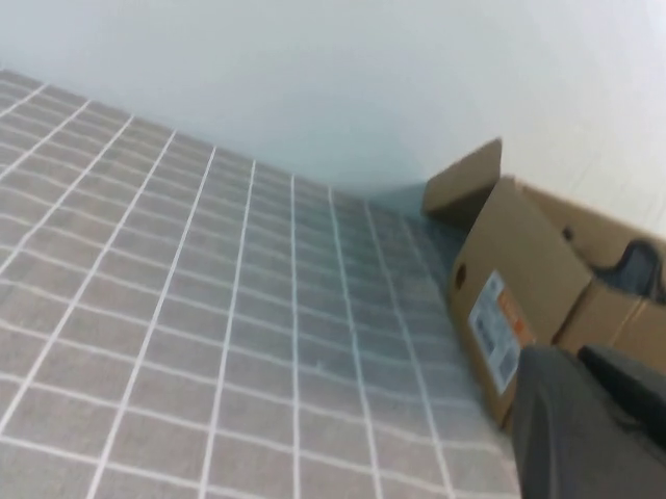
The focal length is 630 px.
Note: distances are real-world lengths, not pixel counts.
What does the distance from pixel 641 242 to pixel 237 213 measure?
1.194 feet

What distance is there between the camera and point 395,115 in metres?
0.71

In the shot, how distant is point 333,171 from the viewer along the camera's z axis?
744 mm

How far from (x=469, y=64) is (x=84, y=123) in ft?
1.34

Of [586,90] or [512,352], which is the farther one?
[586,90]

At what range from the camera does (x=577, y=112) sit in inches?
28.31

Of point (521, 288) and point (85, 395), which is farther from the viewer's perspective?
point (521, 288)

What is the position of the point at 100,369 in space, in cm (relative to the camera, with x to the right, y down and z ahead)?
(-12.3, 5.7, 34.2)

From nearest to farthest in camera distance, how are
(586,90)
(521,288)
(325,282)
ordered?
1. (521,288)
2. (325,282)
3. (586,90)

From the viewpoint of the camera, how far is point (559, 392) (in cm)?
8.4

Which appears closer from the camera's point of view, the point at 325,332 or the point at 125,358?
the point at 125,358

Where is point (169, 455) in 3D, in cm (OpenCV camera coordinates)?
(-7.8, 9.3, 30.8)

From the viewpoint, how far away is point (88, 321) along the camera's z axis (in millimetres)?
373

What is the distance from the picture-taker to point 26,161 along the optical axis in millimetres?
518

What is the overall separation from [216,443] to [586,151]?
59.2cm

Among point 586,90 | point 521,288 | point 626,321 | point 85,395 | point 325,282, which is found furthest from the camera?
point 586,90

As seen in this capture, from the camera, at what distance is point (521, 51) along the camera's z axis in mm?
684

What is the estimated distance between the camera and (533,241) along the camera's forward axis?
470 mm

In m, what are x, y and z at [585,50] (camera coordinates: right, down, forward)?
(0.275, -0.230, 0.685)

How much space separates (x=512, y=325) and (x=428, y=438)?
107mm

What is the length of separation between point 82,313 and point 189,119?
1.259 ft

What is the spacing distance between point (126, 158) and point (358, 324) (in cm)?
28.2

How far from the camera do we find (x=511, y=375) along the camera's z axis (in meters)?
0.43
